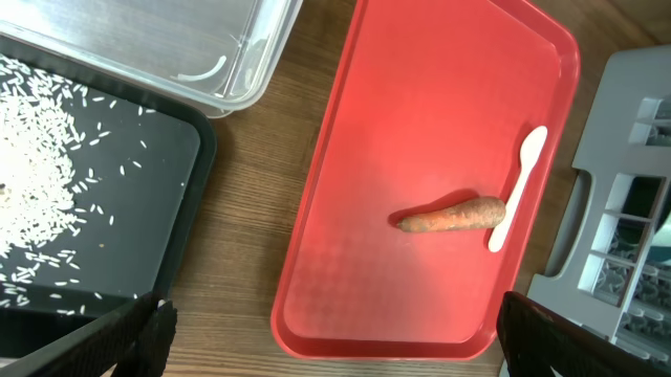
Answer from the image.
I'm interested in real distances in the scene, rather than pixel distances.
Between the spot at pixel (575,44) and the spot at pixel (588,16), the distance is 59 mm.
The spot at pixel (646,25) sits 462 mm from the camera.
The vector from the spot at pixel (646,25) to the spot at pixel (20,209) has a length of 721 mm.
Measured from the camera, the spot at pixel (20,209) is 228 mm away.
The offset in depth of the spot at pixel (575,44) relative to the spot at pixel (96,118) is 158 mm.
